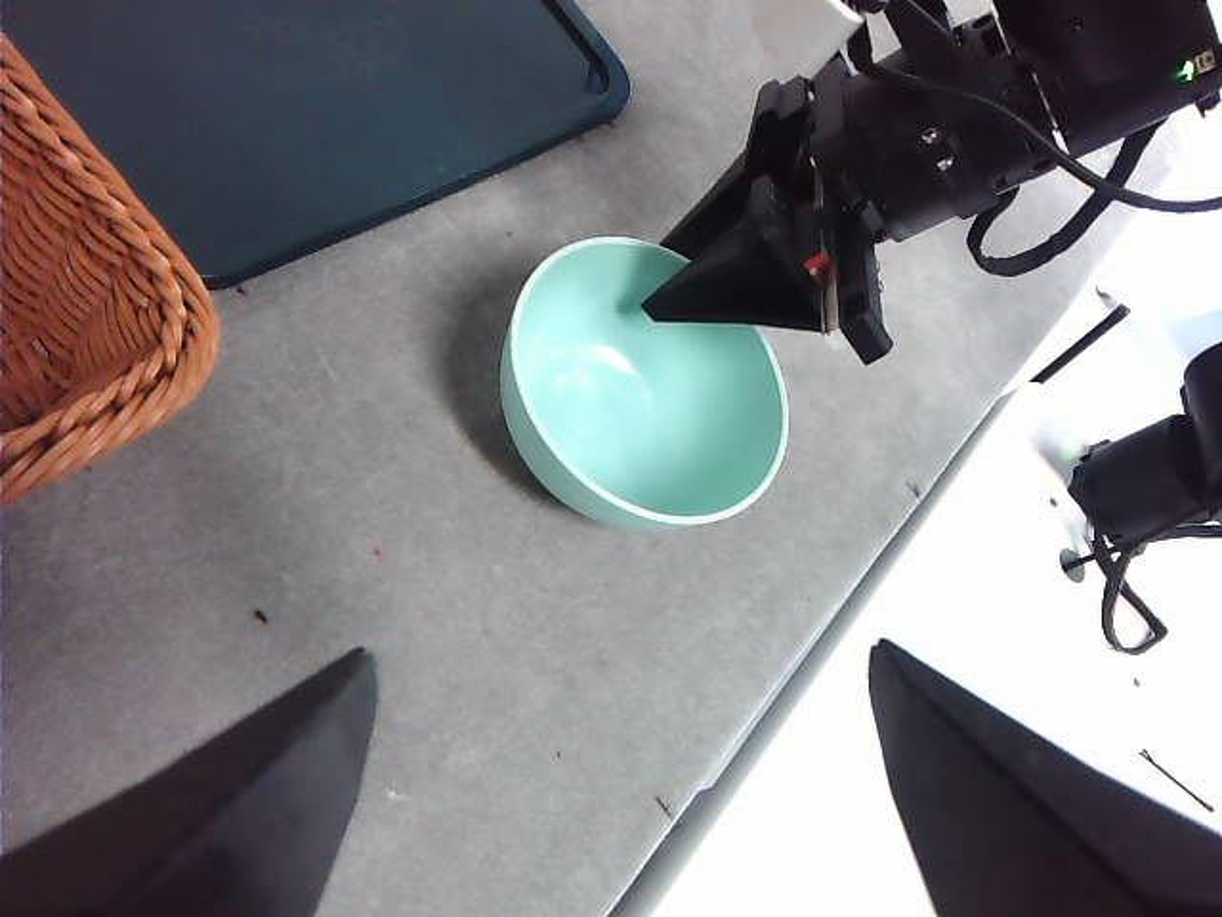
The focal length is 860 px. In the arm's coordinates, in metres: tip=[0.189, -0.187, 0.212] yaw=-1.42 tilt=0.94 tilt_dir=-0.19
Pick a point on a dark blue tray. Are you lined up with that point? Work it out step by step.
Dark blue tray: pixel (327, 106)
Spot straight below the gripper: (381, 824)
Error right in the image ≈ -0.063 m
Error up in the image ≈ 0.275 m
Image right, in the arm's axes = (cos(yaw), sin(yaw)) = (cos(-1.42), sin(-1.42)) = (0.150, -0.989)
Image up, in the arm's axes = (-sin(yaw), cos(yaw)) = (0.989, 0.150)
Move = error right × image right + error up × image up = -0.063 × (0.150, -0.989) + 0.275 × (0.989, 0.150) = (0.263, 0.104) m
Target = tip + move = (0.189, -0.187) + (0.263, 0.104) = (0.452, -0.083) m
Distance to move = √(0.263² + 0.104²) = 0.283 m
Lined up (within 0.02 m)? 0.283 ≥ 0.02, so no
